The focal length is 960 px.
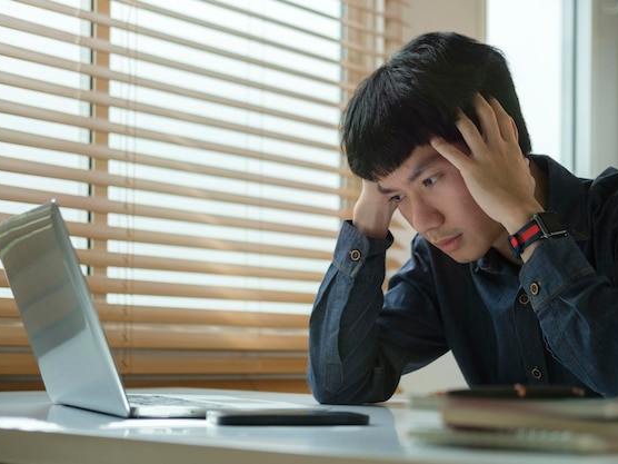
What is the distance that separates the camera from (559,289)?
1108mm

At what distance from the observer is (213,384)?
193 centimetres

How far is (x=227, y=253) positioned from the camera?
2051 mm

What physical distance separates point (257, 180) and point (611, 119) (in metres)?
1.73

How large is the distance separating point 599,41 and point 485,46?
1975mm

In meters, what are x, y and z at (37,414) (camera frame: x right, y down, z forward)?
(-0.30, 0.20, 1.06)

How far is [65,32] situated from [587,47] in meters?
2.06

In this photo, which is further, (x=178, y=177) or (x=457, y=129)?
(x=178, y=177)

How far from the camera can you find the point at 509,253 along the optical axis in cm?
145

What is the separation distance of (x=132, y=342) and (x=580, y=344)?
892mm

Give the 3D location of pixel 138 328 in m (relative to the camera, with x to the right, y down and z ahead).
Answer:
(-0.32, 0.18, 1.79)

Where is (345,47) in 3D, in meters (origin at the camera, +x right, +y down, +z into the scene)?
(0.09, -0.44, 2.27)

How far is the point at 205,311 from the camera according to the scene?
191 centimetres

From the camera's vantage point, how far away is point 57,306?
1.01 metres

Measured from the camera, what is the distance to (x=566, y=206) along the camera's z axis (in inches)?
52.9

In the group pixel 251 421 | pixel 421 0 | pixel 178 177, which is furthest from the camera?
pixel 421 0

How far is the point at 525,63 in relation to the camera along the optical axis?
3061 mm

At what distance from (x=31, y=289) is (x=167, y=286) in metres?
0.78

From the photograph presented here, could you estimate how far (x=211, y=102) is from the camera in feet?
6.37

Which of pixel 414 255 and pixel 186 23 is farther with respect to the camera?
pixel 186 23

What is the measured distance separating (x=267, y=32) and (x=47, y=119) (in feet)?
2.20

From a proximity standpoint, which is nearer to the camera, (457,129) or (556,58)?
(457,129)

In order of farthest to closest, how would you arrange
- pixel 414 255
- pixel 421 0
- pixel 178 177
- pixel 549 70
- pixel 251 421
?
pixel 549 70, pixel 421 0, pixel 178 177, pixel 414 255, pixel 251 421
